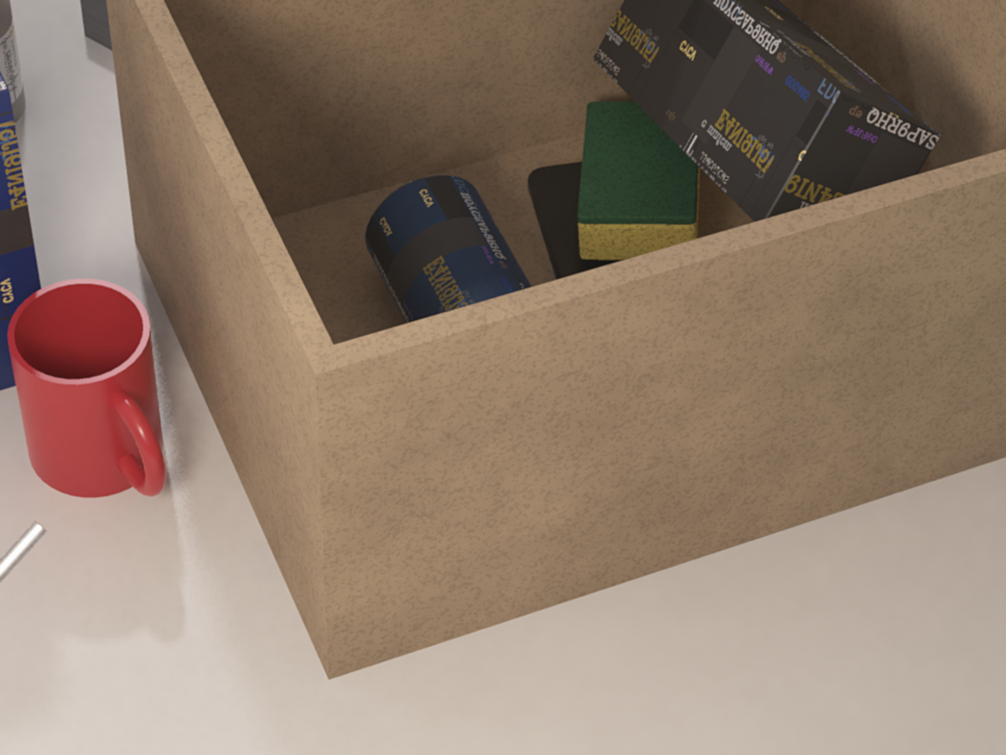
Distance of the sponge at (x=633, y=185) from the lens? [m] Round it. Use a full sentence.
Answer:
Looking through the camera, the sponge at (x=633, y=185) is about 1.4 m away.
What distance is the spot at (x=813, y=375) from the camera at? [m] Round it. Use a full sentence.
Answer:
The z-distance from the camera to the spot at (x=813, y=375) is 1.2 m.
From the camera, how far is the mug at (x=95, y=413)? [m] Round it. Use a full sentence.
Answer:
The range from the camera to the mug at (x=95, y=413) is 1.2 m.
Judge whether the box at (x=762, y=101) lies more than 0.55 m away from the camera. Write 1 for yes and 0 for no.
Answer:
1
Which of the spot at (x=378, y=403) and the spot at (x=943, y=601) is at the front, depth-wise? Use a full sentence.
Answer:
Checking the spot at (x=378, y=403) against the spot at (x=943, y=601), the one with less depth is the spot at (x=378, y=403).
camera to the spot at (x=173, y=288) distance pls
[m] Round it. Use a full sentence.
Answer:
Seen from the camera, the spot at (x=173, y=288) lies at a depth of 1.3 m.
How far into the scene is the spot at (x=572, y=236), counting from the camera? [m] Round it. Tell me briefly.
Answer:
The depth of the spot at (x=572, y=236) is 1.4 m.
